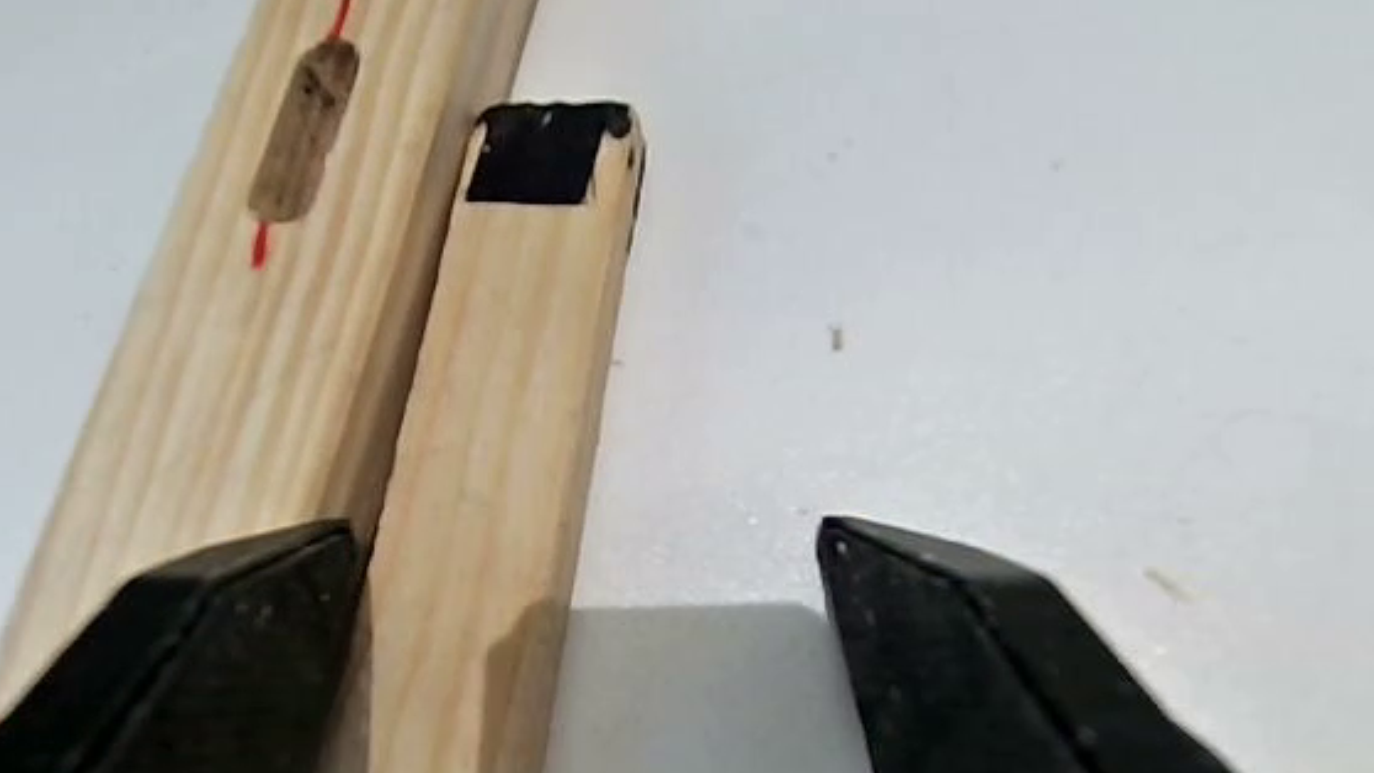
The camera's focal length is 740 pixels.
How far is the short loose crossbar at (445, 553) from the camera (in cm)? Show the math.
Physical span ≈ 2.6 cm
Edges: (374, 541), (573, 576)
Span in the image = sqrt((573 - 374)^2 + (576 - 541)^2) = 202 px
Distance from the camera = focal length * physical span / span in the image = 740 * 2.6 / 202 = 9.5 cm
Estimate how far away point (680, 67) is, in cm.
12.1
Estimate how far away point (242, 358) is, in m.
0.10
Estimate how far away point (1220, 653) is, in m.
0.08
